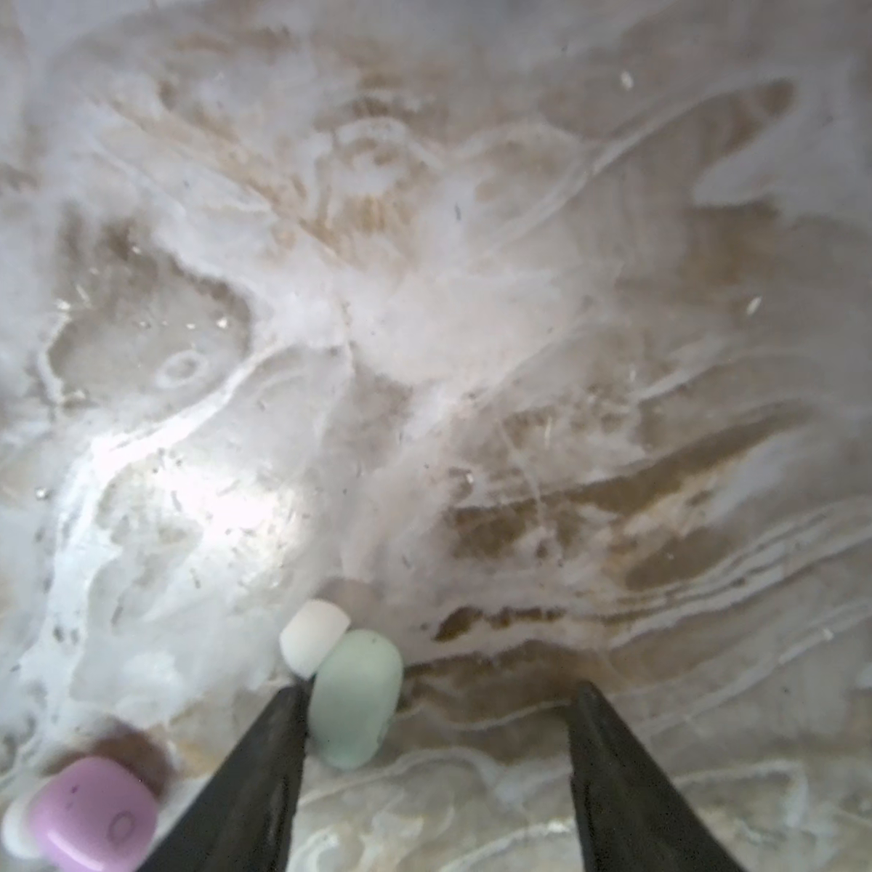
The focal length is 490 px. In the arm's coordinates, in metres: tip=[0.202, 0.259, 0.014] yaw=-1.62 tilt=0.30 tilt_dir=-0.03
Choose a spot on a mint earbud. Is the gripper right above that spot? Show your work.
Mint earbud: at (355, 698)
Where the gripper would land: (442, 704)
Gap right in the image: about -0.015 m
Gap up in the image: about 0.006 m
Image right, in the arm's axes = (cos(yaw), sin(yaw)) = (cos(-1.62), sin(-1.62)) = (-0.049, -0.999)
Image up, in the arm's axes = (-sin(yaw), cos(yaw)) = (0.999, -0.049)
Move = gap right * image right + gap up * image up = -0.015 * (-0.049, -0.999) + 0.006 * (0.999, -0.049) = (0.007, 0.015) m
New position = tip + move = (0.202, 0.259) + (0.007, 0.015) = (0.209, 0.274) m
Length of the move = sqrt(0.007^2 + 0.015^2) = 0.017 m
Lined up (within 0.02 m)? 0.017 < 0.02, so yes
